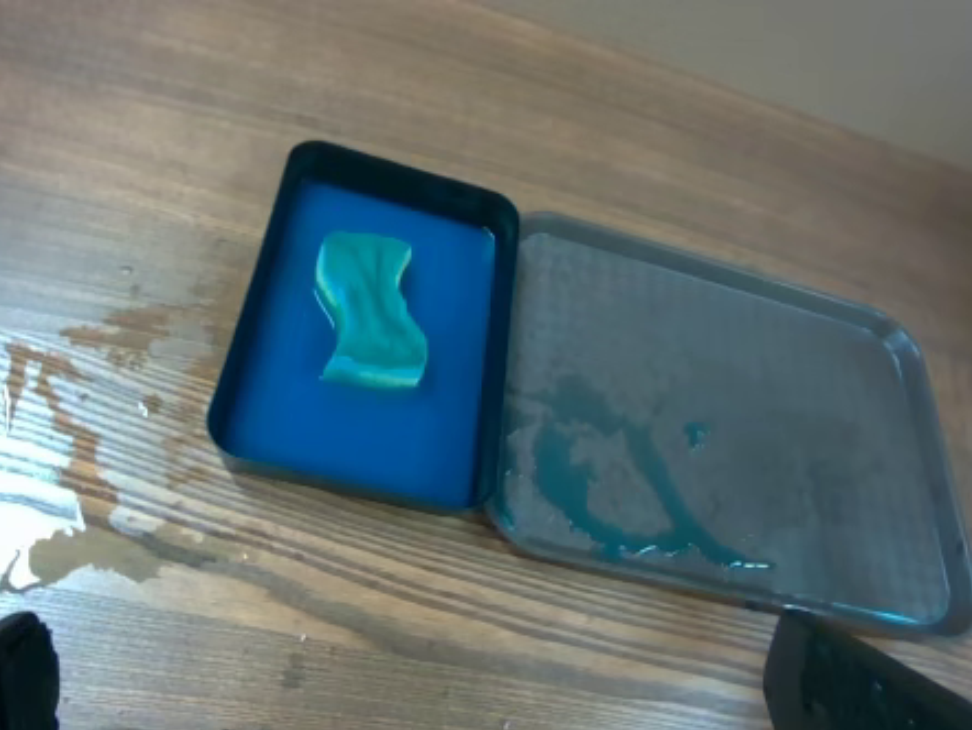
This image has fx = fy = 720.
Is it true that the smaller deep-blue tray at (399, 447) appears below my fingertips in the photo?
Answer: no
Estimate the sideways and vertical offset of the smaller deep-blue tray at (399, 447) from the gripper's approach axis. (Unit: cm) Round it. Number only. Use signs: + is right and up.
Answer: (-1, -17)
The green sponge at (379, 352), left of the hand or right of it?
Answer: left
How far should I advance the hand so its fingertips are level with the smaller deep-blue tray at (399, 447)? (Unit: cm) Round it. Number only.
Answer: 35
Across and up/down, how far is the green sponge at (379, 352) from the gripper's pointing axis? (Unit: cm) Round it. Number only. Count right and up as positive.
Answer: (-2, -11)
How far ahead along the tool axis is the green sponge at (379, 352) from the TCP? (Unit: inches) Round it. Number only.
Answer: 15
